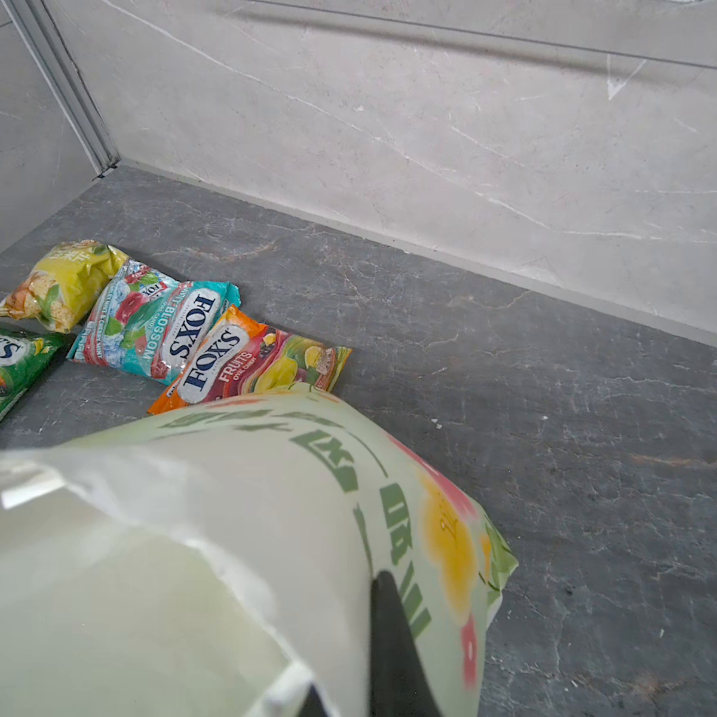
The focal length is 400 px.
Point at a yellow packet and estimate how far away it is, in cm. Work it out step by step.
Location: (56, 294)
Edge pixels: (36, 263), (88, 311)
Size in pixels = √((88 − 36)² + (311 − 263)²) = 71 px
Actual size ≈ 8.2 cm
Depth = focal length × actual size / size in pixels = 400 × 8.2 / 71 = 46.2 cm
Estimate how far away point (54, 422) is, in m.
0.41
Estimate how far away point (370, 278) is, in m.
0.51
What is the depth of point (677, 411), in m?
0.40
